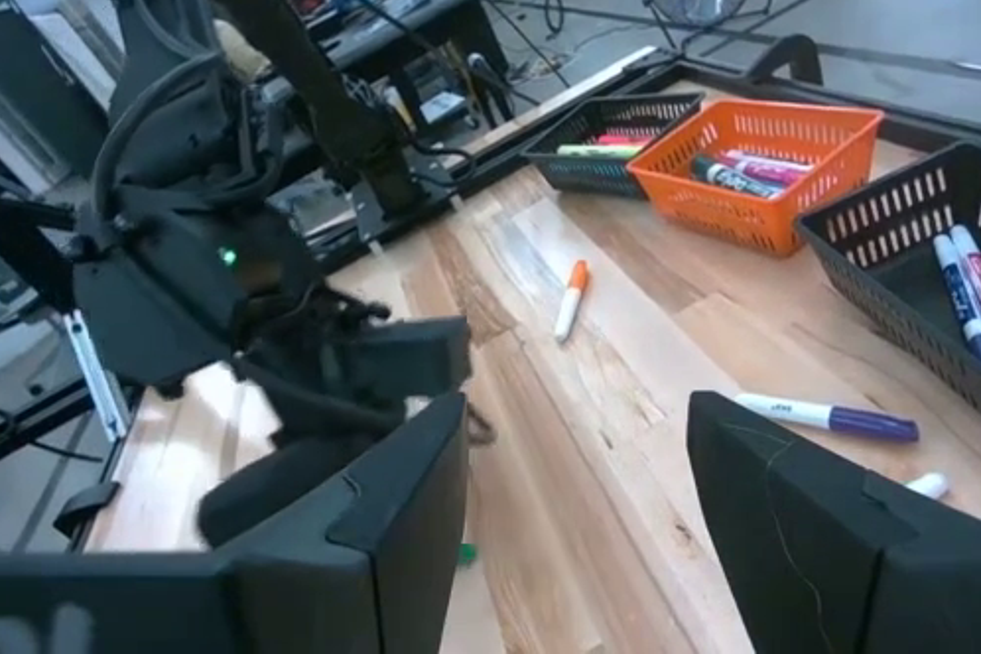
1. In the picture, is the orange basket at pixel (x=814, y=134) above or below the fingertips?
Above.
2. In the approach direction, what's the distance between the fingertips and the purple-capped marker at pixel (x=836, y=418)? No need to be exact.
About 7 in.
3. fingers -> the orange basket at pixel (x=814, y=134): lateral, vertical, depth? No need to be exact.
8 in to the right, 0 in up, 15 in forward.
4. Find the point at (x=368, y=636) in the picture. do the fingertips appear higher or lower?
Higher.
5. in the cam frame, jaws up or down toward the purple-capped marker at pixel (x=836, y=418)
Down.
